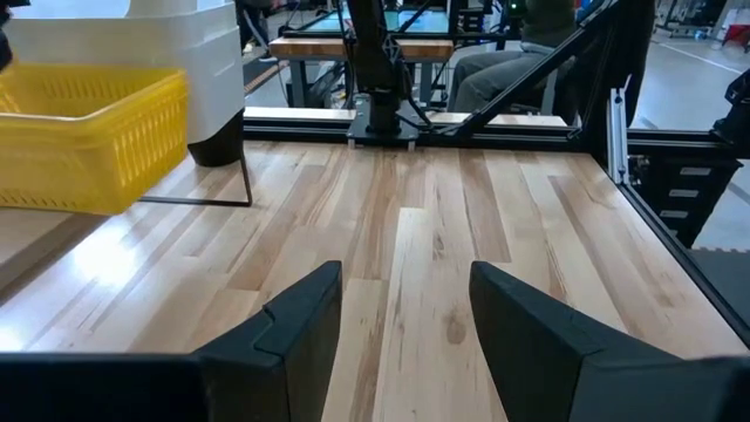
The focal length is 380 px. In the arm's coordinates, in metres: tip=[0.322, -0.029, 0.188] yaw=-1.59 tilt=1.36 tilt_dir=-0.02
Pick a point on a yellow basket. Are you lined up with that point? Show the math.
Yellow basket: pixel (91, 117)
Where the gripper would land if lowered vertically: below the image
Error right in the image ≈ -0.173 m
Error up in the image ≈ 0.128 m
Image right, in the arm's axes = (cos(yaw), sin(yaw)) = (cos(-1.59), sin(-1.59)) = (-0.019, -1.000)
Image up, in the arm's axes = (-sin(yaw), cos(yaw)) = (1.000, -0.019)
Move = error right · image right + error up · image up = -0.173 · (-0.019, -1.000) + 0.128 · (1.000, -0.019) = (0.131, 0.171) m
Goal = tip + move = (0.322, -0.029) + (0.131, 0.171) = (0.453, 0.142) m
Length of the move = √(0.131² + 0.171²) = 0.215 m
Lined up (within 0.02 m)? 0.215 ≥ 0.02, so no
